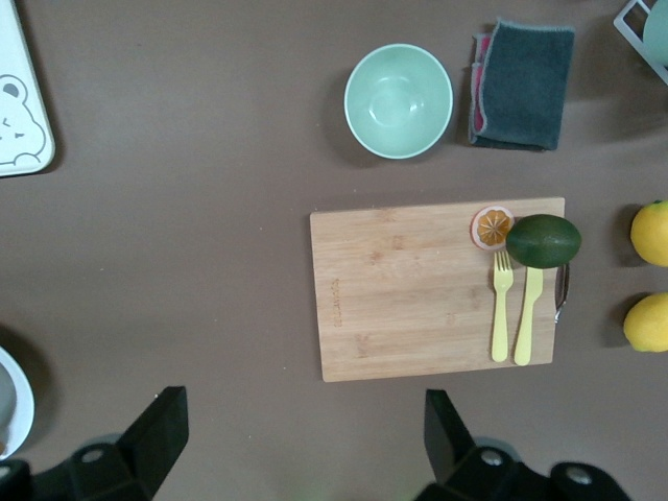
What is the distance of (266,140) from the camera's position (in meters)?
0.50

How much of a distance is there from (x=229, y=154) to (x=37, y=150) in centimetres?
23.0

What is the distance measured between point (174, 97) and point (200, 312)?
0.904 feet

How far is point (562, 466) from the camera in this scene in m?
0.10

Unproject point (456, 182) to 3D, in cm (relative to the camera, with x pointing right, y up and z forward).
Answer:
(15.5, 9.0, 51.8)

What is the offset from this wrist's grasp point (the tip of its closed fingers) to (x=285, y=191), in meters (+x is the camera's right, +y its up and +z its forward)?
(-0.054, 0.137, 0.350)

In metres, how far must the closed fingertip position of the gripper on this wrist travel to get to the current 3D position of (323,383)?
0.43

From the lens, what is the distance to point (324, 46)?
475 millimetres

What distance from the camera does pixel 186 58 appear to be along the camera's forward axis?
47.2 cm

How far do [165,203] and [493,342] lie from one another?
47.4 centimetres

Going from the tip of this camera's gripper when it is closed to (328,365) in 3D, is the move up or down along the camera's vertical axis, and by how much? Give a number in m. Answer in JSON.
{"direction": "down", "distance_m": 0.097}

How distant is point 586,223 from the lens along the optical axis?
0.54 metres

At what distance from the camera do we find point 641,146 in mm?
517

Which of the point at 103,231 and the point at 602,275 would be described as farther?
the point at 602,275

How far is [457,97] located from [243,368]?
0.46 metres

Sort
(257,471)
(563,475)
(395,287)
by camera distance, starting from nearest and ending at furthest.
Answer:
(563,475) < (395,287) < (257,471)

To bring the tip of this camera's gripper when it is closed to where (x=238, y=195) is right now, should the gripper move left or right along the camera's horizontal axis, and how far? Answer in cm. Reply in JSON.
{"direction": "left", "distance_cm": 11.3}

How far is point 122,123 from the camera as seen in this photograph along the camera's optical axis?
486 millimetres

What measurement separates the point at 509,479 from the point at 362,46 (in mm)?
484

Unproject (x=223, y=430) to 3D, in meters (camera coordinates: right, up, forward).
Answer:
(-0.165, -0.263, 0.591)

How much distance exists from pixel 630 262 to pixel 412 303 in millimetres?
311

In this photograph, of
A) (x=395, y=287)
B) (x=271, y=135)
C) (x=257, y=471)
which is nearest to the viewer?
(x=271, y=135)

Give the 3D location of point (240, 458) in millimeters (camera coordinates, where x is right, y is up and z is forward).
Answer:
(-144, -311, 603)

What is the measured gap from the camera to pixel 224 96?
0.48 meters

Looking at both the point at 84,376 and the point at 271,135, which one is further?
the point at 84,376

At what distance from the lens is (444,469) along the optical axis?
0.12 metres

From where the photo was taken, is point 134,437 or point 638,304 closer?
point 134,437
